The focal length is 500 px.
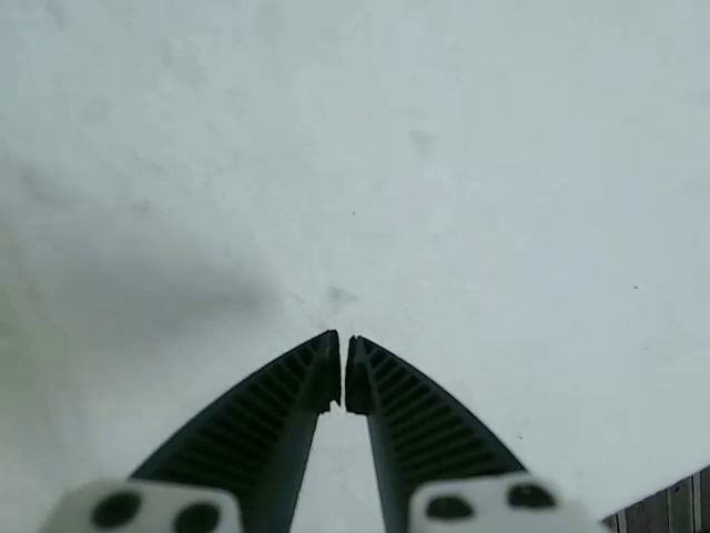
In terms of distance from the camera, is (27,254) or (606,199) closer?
(27,254)

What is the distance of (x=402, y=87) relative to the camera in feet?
0.52

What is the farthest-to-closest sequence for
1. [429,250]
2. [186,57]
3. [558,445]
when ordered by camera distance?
[558,445], [429,250], [186,57]

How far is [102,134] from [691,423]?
0.28 m

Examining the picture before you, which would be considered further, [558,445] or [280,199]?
[558,445]

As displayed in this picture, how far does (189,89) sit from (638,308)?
0.645 ft

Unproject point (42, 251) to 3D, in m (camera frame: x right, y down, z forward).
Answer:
(-0.081, -0.002, 0.134)

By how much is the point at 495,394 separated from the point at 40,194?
17.3cm

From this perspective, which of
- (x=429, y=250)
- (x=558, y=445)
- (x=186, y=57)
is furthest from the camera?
(x=558, y=445)

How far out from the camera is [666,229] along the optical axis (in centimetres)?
20.8

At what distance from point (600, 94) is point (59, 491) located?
22.5 centimetres

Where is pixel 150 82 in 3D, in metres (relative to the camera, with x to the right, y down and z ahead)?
(-0.051, -0.046, 0.131)

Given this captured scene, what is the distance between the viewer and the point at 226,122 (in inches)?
5.52

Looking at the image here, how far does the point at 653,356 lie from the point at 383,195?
0.15m

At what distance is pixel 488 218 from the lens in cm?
18.2

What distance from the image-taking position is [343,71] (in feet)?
0.49

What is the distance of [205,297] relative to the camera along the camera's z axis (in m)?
0.15

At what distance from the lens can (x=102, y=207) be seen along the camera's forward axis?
0.14 meters

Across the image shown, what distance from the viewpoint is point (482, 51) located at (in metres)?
0.16

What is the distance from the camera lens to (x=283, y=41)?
14.1 cm

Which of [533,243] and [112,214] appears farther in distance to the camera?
[533,243]

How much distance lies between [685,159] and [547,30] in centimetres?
8.3

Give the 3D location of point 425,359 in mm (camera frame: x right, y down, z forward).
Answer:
(29, 38, 189)
